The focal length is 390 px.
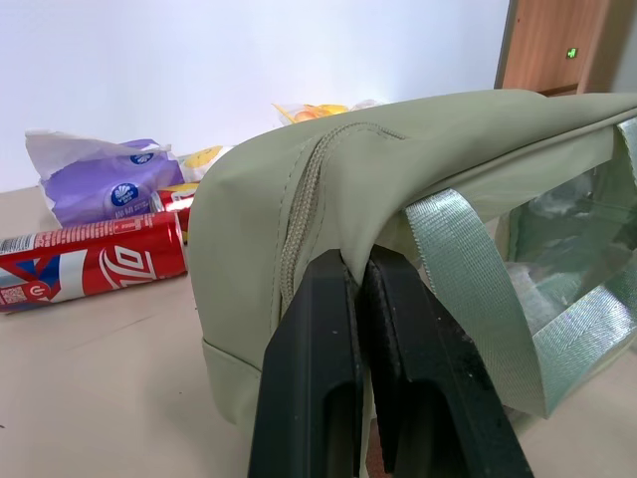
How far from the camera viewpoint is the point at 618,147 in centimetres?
15.8

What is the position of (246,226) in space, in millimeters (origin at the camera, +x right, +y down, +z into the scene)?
(-24, -4, 127)

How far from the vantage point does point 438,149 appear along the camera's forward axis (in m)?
0.104

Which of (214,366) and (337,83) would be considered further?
(337,83)

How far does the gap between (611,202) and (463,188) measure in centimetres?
10.1

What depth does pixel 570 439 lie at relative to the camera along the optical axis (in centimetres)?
18.9

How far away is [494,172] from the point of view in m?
0.115

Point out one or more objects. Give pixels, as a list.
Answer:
- wooden door [556,46]

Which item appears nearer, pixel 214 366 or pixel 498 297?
pixel 498 297

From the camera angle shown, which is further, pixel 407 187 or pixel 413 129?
pixel 413 129

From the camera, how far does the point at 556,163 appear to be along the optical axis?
0.424 ft

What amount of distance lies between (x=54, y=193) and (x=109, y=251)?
0.376 feet

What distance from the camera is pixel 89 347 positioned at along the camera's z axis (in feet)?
0.826

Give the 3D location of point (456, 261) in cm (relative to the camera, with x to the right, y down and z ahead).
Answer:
(3.5, 0.6, 10.1)

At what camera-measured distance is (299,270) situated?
11.3 cm

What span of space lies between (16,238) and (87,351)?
0.105 metres

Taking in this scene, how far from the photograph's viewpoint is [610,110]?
14.0 cm

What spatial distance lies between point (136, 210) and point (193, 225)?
255 mm
